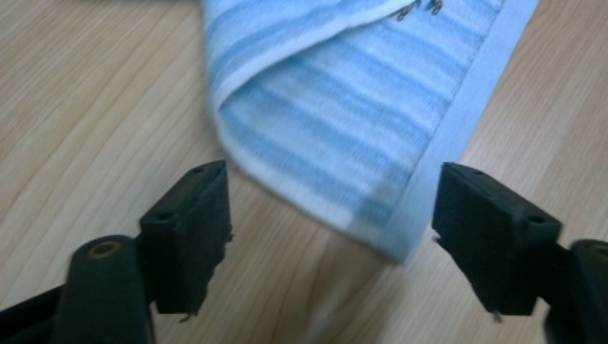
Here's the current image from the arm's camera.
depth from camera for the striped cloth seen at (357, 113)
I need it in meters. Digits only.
0.128
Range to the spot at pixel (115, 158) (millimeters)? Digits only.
124
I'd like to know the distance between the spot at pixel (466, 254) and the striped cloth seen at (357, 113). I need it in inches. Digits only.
2.7
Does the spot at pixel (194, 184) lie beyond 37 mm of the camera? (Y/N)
Y
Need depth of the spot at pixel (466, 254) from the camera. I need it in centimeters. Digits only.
8.2
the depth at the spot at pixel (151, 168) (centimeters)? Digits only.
12.4
